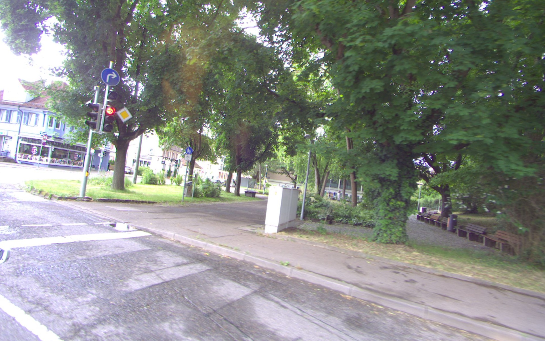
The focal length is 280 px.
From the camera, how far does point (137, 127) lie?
14203 mm

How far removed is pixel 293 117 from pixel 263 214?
20.0 feet

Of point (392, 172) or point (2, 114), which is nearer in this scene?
point (392, 172)

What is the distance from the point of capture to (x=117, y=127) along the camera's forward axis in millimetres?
15281

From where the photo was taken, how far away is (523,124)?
6.45m

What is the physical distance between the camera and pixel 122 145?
15.1 m

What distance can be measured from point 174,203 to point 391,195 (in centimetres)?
1057

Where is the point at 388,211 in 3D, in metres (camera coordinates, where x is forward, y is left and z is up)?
(7.99, -3.28, -0.92)

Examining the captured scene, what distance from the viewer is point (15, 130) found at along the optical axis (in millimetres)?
36833

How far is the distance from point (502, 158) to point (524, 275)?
9.48 ft

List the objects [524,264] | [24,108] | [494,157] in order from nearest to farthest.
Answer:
[494,157] < [524,264] < [24,108]

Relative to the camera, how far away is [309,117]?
9.50 m

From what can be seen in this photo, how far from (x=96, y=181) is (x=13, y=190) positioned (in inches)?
317

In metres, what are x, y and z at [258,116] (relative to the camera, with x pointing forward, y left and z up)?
(13.50, 0.75, 2.83)

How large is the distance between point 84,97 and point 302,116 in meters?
11.0

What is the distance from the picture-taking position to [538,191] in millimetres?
6305

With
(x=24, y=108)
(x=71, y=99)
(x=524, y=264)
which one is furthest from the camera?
(x=24, y=108)

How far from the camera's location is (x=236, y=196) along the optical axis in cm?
2662

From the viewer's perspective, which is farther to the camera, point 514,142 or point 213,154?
point 213,154

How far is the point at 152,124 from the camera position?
14.4m

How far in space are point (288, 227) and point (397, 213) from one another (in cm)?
333

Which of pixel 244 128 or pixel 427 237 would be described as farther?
pixel 244 128

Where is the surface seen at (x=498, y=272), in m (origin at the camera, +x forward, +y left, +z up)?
(6.17, -4.95, -2.01)
